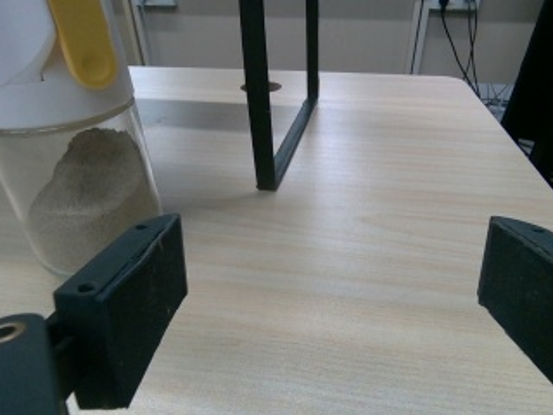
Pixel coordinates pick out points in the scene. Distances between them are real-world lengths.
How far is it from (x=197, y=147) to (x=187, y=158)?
2.5cm

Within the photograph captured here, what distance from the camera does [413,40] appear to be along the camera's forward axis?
1336 mm

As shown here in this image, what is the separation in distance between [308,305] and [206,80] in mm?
492

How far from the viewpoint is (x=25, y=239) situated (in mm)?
283

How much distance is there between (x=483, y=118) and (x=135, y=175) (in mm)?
425

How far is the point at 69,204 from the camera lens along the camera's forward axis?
0.718 feet

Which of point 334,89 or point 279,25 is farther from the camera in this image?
point 279,25

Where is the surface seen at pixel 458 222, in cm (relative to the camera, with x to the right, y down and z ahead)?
(14.3, 1.1, 28.7)

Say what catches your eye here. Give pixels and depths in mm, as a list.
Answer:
- rack leg (256,95): 283 mm

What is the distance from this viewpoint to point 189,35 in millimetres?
1487

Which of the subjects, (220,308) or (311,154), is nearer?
(220,308)

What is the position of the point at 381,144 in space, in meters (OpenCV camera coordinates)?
(0.114, -0.069, 0.405)

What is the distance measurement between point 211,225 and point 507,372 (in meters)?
0.212

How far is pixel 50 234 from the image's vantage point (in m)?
0.226

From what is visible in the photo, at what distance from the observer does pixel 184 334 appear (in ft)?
0.689

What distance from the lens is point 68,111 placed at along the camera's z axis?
193 millimetres

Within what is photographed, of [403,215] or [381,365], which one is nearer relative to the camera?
[381,365]

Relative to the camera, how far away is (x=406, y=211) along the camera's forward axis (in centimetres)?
30.1
